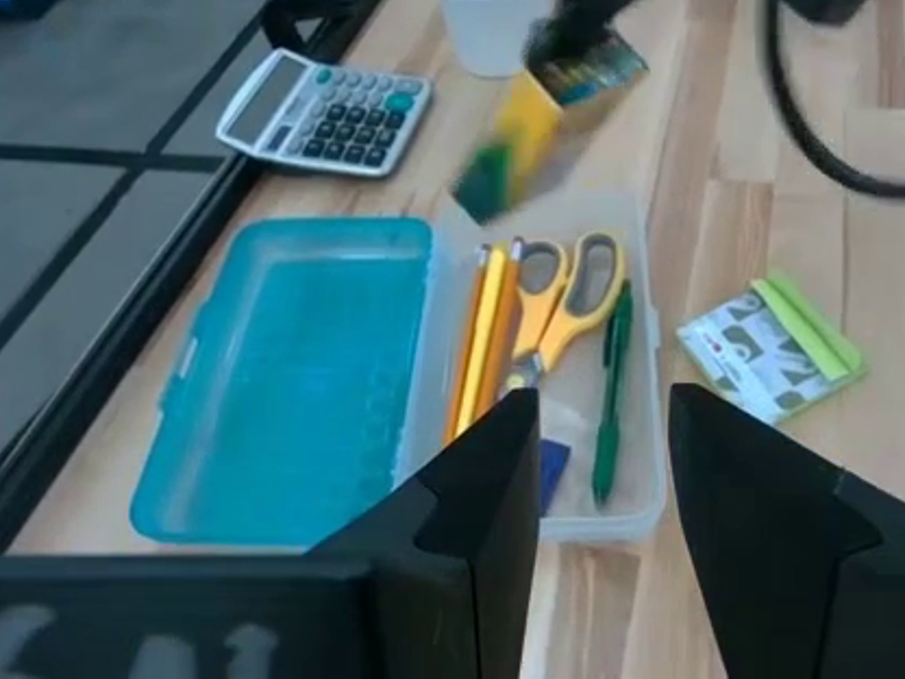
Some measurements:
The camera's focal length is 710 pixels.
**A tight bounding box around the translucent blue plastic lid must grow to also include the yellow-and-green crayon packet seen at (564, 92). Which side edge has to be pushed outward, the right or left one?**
Right

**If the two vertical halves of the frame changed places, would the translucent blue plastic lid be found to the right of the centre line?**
Yes

